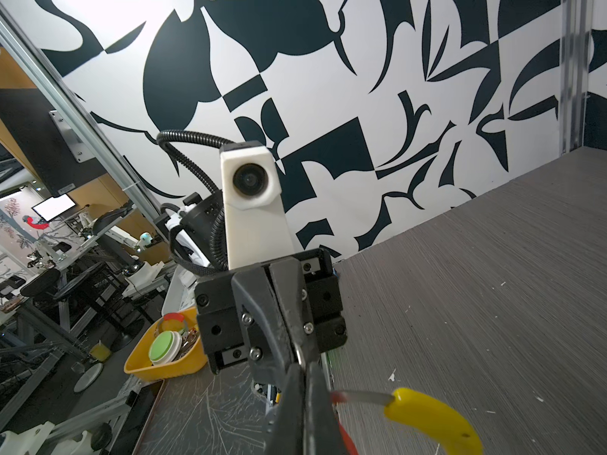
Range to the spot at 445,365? approx. 15.2 inches
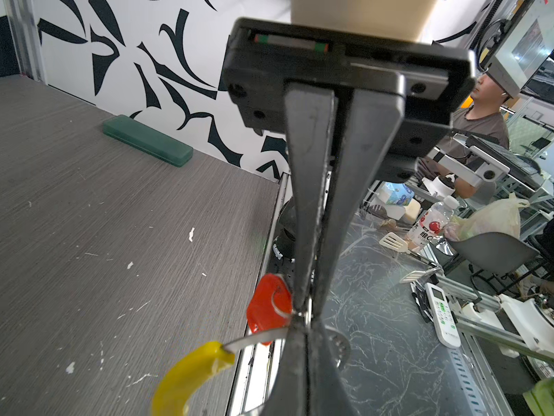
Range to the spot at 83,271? approx. 15.3 inches
